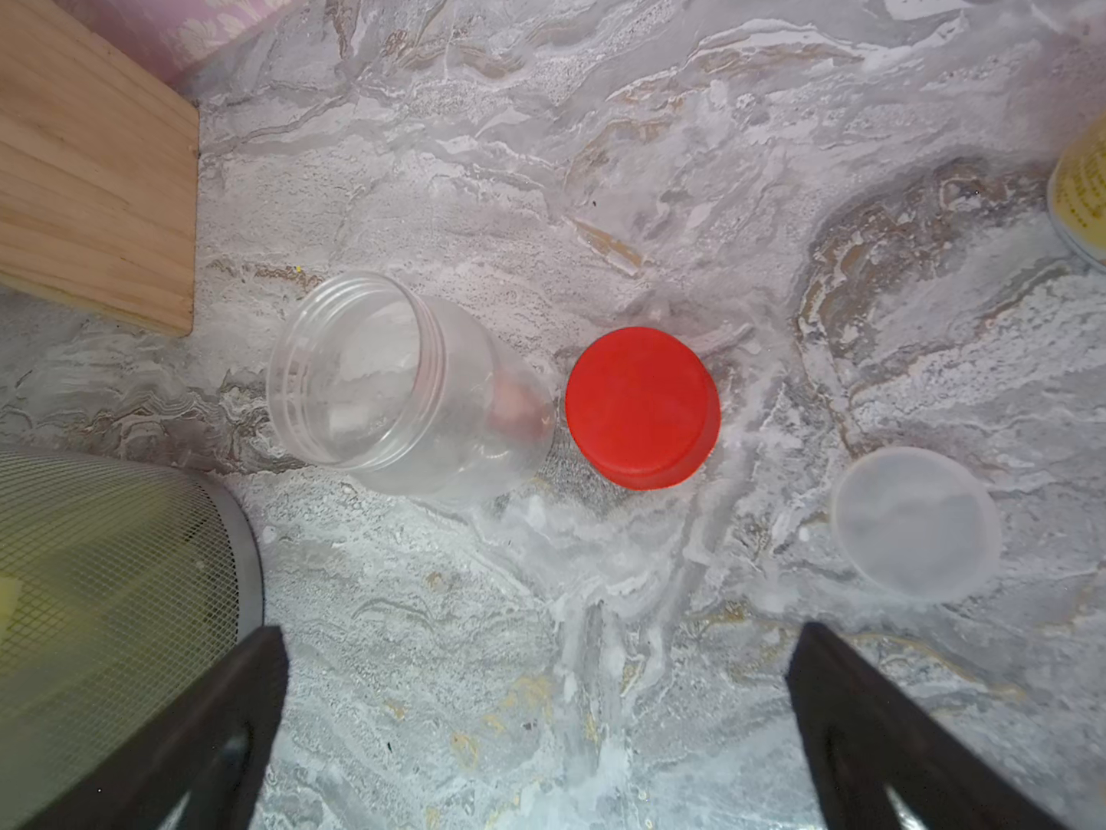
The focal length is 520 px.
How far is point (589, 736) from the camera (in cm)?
23.5
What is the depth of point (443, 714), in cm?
26.0
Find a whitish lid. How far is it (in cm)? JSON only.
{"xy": [914, 518], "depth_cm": 21.2}
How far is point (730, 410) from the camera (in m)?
0.247
